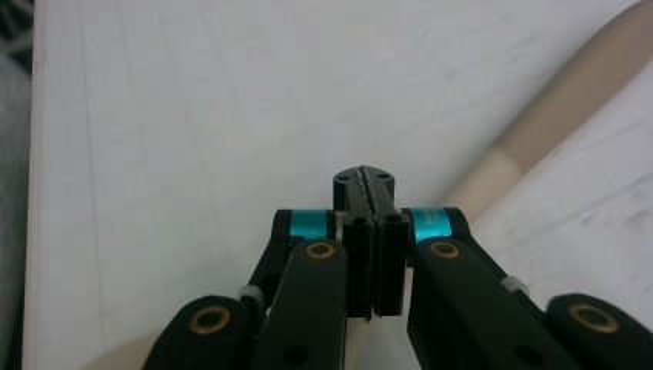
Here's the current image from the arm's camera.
The estimated depth of the point at (558, 245) from the camera is 11.2 cm.
The point at (609, 130) sits 13.1 cm from the camera.
Along the camera's viewing axis, the point at (555, 238) is 11.3 cm out.
By my estimate, the point at (62, 84) is 18.0 cm from the camera.
The distance from the camera to the point at (57, 290) is 12.4 cm.
